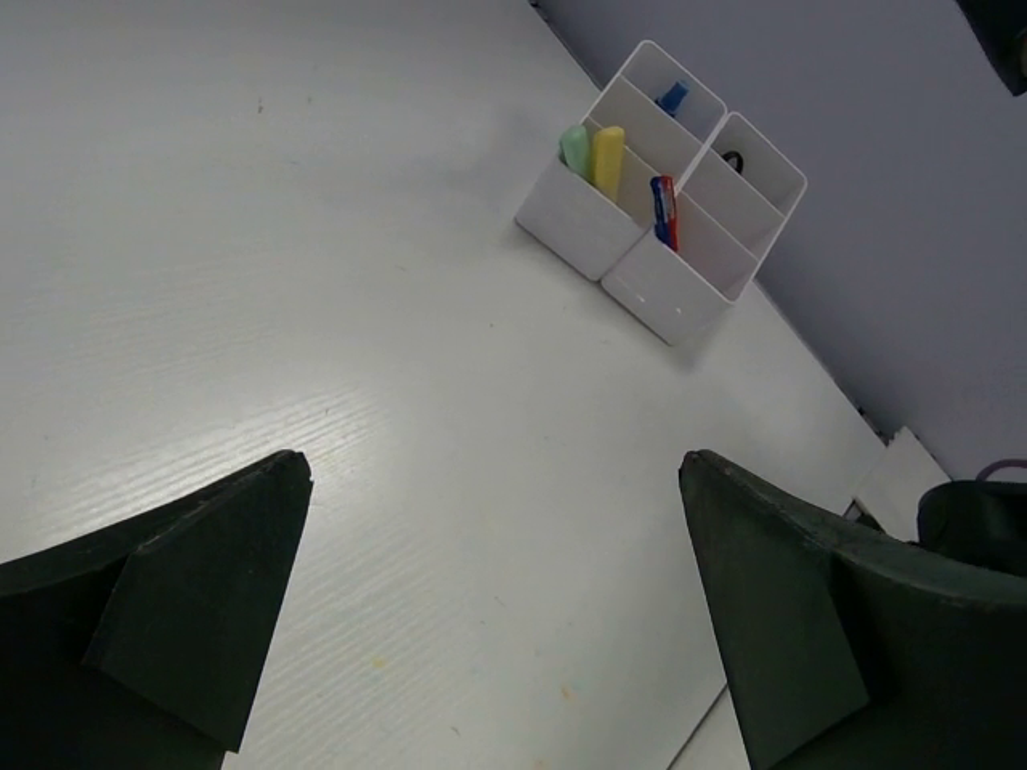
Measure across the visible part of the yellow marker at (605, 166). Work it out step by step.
Physical span ≈ 5.0 cm
Edges: (602, 193), (610, 126)
Span in the image = √((610 - 602)² + (193 - 126)²) = 67 px
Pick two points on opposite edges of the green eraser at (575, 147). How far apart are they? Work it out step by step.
Physical span ≈ 3.4 cm
Edges: (575, 125), (575, 172)
Span in the image = 172 - 125 = 47 px
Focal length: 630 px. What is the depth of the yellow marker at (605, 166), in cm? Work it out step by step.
Distance from the camera = focal length × physical span / span in the image = 630 × 5.0 / 67 = 47.0 cm
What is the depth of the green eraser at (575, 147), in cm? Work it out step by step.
Distance from the camera = focal length × physical span / span in the image = 630 × 3.4 / 47 = 45.6 cm
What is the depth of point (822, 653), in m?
0.08
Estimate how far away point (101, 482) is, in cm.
27.6
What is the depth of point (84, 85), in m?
0.38
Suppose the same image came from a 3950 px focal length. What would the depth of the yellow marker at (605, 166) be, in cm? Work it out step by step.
Distance from the camera = focal length × physical span / span in the image = 3950 × 5.0 / 67 = 294.8 cm
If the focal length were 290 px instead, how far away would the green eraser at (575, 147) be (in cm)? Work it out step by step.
Distance from the camera = focal length × physical span / span in the image = 290 × 3.4 / 47 = 21.0 cm
